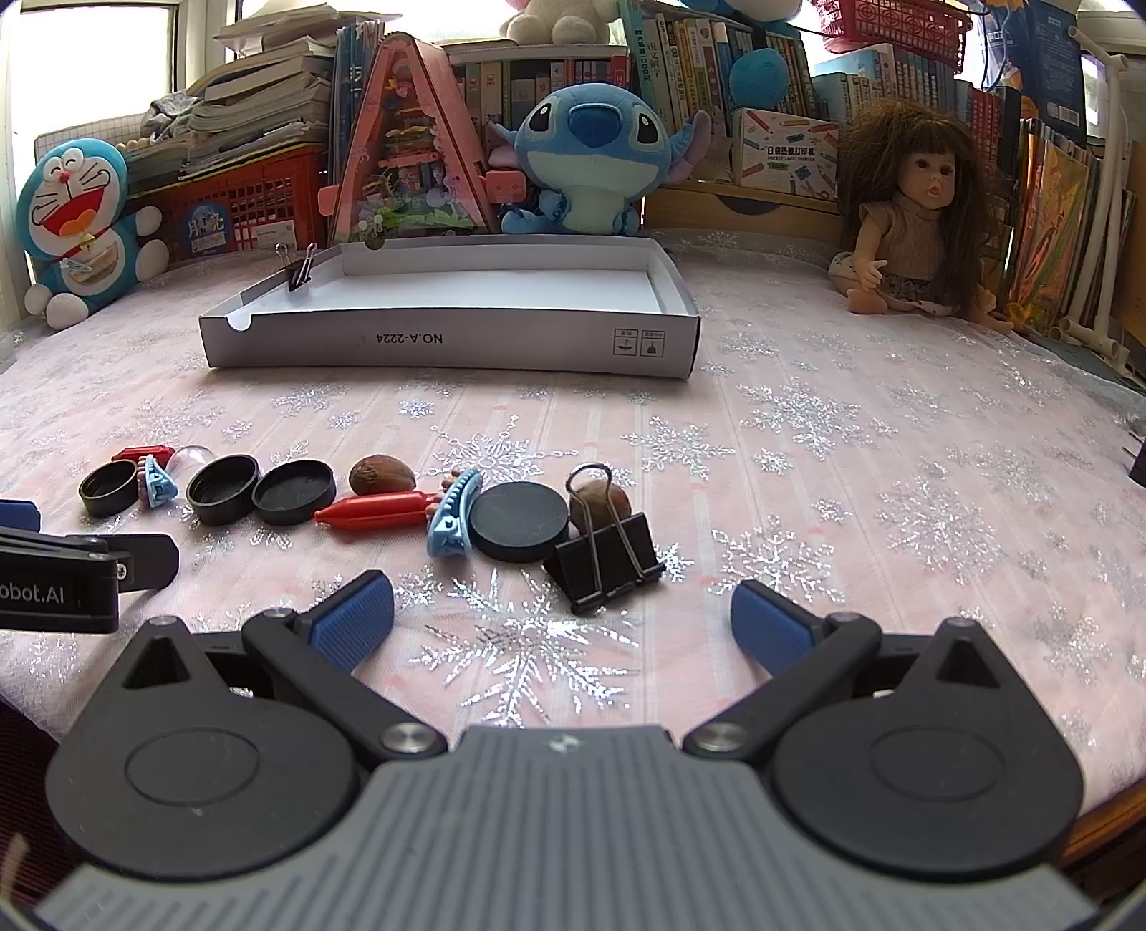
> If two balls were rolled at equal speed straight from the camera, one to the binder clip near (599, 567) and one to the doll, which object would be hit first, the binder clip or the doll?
The binder clip.
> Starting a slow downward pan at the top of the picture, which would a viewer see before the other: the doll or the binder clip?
The doll.
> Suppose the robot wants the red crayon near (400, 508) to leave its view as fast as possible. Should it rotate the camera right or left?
Right.
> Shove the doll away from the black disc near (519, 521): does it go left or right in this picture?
Right.
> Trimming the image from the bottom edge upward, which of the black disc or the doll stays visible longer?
The doll.
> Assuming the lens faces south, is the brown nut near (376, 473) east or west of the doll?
East.
